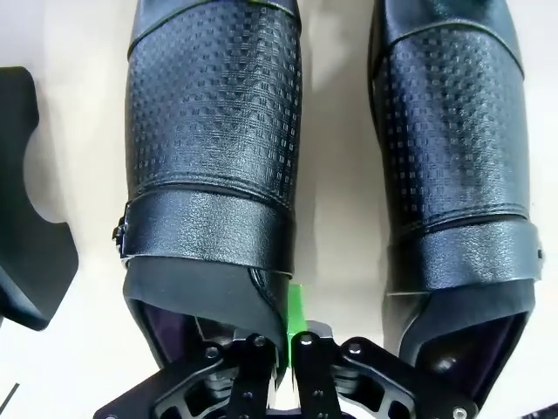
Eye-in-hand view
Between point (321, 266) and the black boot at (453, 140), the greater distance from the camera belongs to point (321, 266).
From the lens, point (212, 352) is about 3.9 inches away.
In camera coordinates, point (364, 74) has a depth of 5.8 inches.
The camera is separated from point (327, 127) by 6.4 inches.
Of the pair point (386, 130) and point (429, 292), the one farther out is point (386, 130).
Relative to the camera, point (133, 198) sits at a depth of 4.6 inches.
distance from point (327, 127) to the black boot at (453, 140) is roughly 2.9 inches
